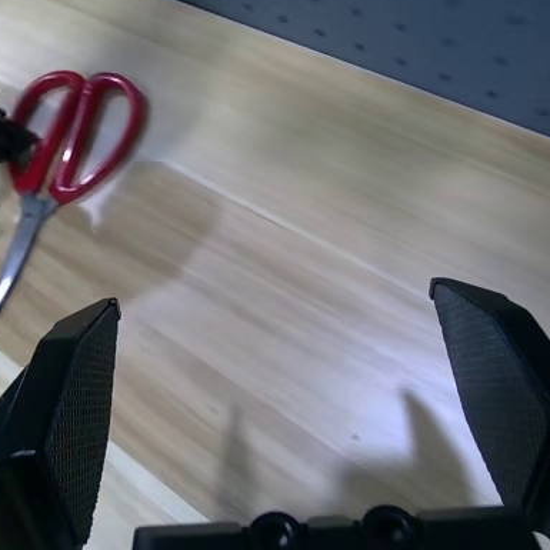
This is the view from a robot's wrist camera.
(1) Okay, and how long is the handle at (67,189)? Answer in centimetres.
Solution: 7.5 cm
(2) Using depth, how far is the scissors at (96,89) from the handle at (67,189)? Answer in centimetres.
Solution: 6.6 cm
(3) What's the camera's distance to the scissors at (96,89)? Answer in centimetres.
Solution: 33.8 cm
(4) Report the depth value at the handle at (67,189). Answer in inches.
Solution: 12.7 in
